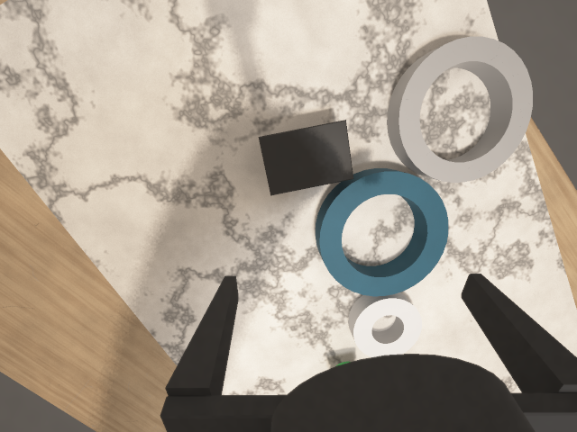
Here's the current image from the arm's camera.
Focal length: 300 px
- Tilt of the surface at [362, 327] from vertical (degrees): 90
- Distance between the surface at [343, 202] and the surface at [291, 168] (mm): 55
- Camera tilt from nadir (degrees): 16
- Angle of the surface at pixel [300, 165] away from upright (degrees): 90
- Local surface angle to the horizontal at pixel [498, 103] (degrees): 90
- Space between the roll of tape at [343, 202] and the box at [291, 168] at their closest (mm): 6
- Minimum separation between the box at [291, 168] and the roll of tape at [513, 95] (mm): 45
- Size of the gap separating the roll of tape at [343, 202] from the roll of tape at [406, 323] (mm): 6
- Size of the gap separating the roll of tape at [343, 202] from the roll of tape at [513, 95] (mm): 5
